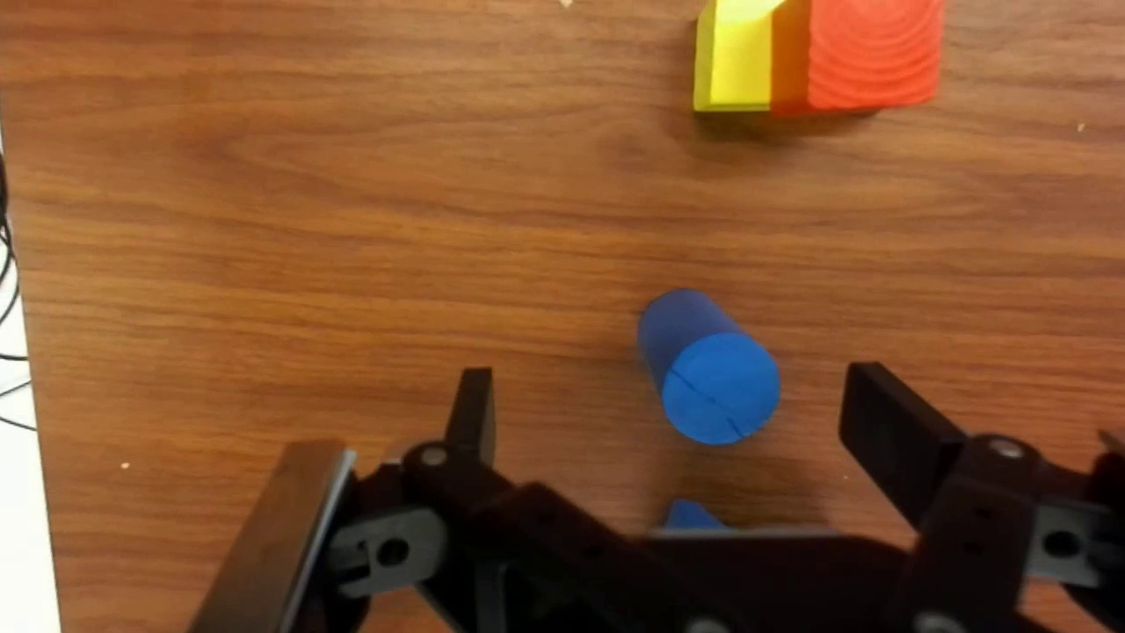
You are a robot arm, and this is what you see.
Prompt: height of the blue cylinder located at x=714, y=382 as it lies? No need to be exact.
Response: 6 centimeters

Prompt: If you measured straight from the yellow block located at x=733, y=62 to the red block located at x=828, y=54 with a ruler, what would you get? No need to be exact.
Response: 4 centimeters

